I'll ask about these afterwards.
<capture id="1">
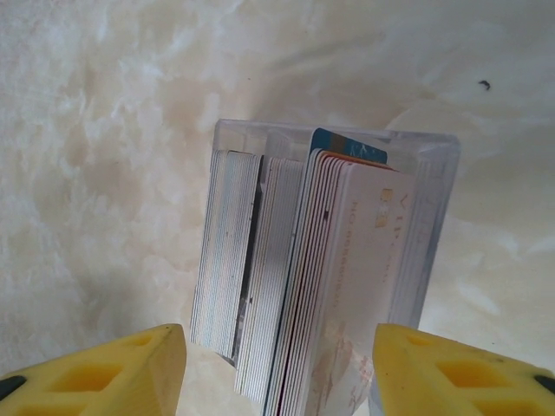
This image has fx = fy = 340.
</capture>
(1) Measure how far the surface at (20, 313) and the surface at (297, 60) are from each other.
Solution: 15.5 inches
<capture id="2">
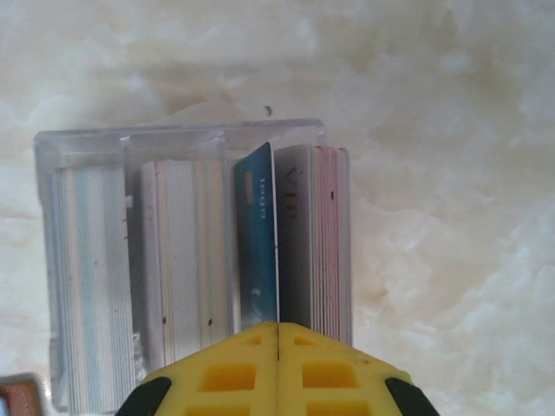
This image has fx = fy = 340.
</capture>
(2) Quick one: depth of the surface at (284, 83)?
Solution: 6.7 inches
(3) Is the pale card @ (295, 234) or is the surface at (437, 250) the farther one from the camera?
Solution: the surface at (437, 250)
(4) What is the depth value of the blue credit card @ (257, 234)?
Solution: 4.0 inches
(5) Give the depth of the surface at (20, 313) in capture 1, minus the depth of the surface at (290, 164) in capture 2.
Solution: 10.5 inches
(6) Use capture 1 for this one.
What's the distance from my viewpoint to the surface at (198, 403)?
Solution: 9.1 inches
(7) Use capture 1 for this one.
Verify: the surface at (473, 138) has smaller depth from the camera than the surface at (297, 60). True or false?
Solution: true
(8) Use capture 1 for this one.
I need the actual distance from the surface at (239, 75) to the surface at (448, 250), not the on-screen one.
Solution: 5.7 inches
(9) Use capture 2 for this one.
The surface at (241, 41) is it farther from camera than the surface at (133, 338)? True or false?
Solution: true
